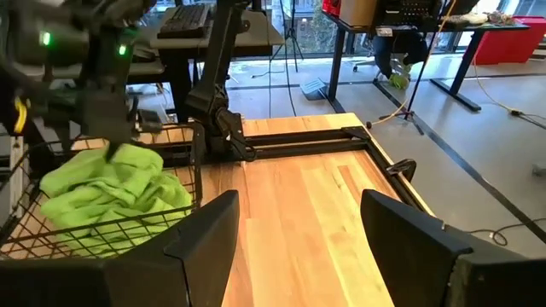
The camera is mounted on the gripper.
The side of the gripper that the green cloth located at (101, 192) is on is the left.
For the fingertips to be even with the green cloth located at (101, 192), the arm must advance 28 cm.
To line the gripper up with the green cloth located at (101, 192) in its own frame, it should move 28 cm left and 15 cm down.
